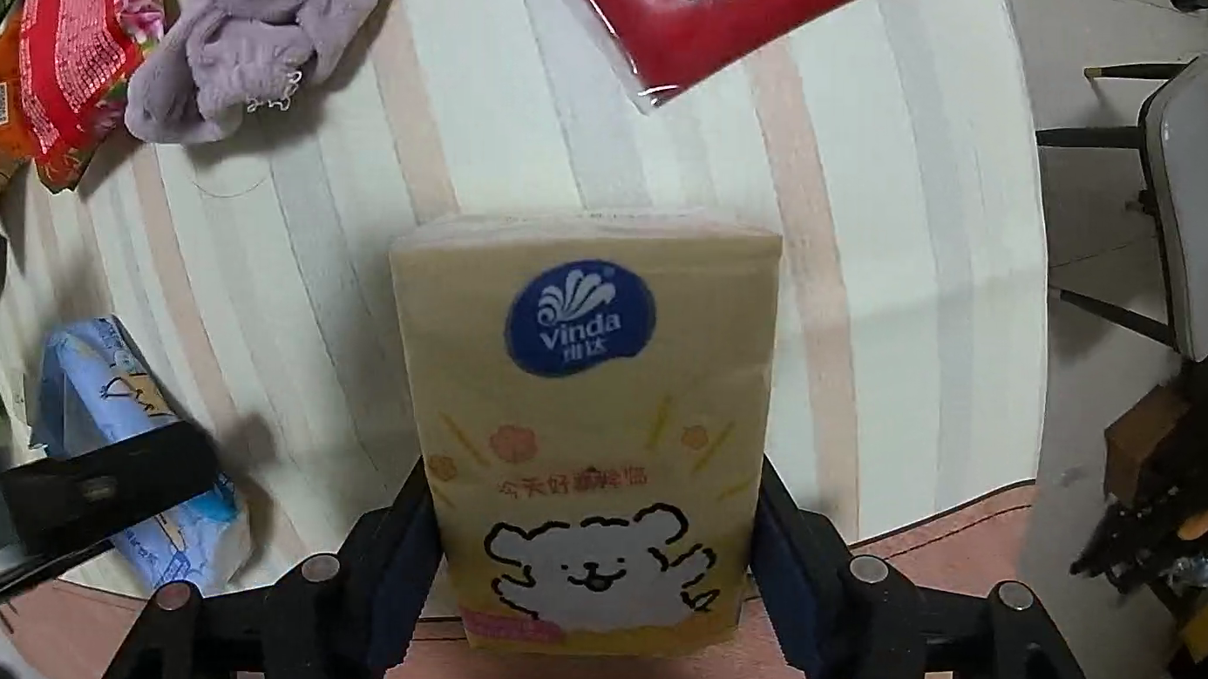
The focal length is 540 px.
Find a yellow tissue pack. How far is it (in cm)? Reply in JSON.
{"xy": [588, 394], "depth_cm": 7.8}
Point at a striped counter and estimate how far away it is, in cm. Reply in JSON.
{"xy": [902, 220], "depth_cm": 9.9}
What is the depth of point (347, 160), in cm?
10.4
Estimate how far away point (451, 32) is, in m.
0.095
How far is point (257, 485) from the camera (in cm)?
12.9
